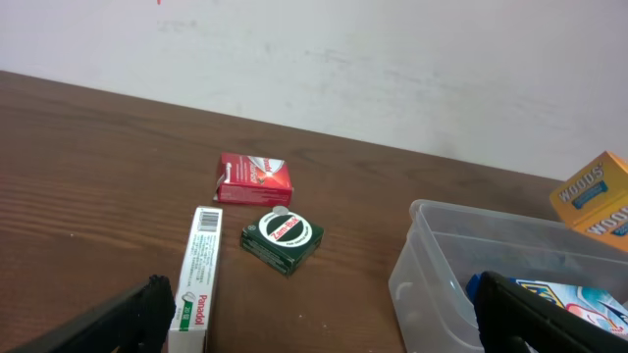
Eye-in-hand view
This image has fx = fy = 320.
Operator: Lateral offset direction of the dark green box near (282, 238) relative to the TCP: left or right?
Robot: left
Operator: I need the approach-axis distance from the fingertips to the dark green box near (282, 238). In centimeters, please.
Robot: 18.9 centimetres
Operator: distance left right from fingers to the white Panadol box near (197, 278)? In centimeters, please.
Robot: 8.4 centimetres to the left
Operator: Need depth of the yellow box near (590, 199) from the camera. In centimeters, please.
Robot: 25.5 centimetres
Operator: What's the depth of the red box near (253, 177) in this frame? In centimeters, please.
Robot: 38.5 centimetres
Operator: For the red box near (253, 177), what's the left/right correction for the gripper? In centimeters, please.
Robot: 7.6 centimetres to the left
Operator: Does reaching the yellow box near (590, 199) mean moving the hand left or right?
Robot: right
